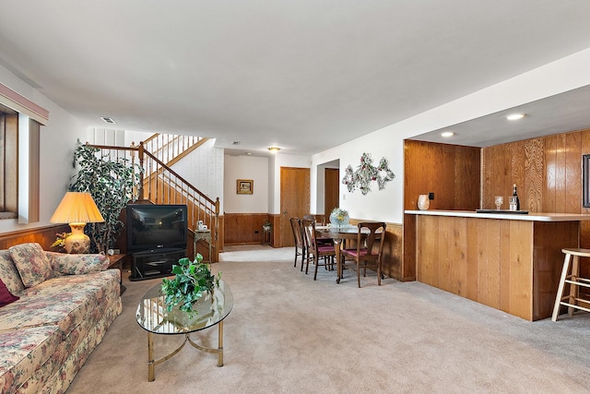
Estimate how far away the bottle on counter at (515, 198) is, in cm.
327.3
